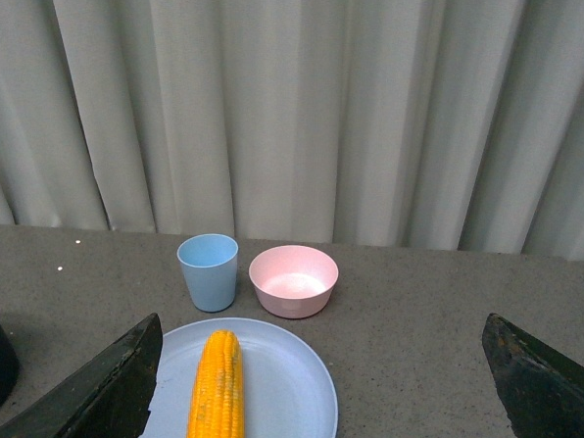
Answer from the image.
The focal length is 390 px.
Give me the fingertip distance to the plate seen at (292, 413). 31.5 cm
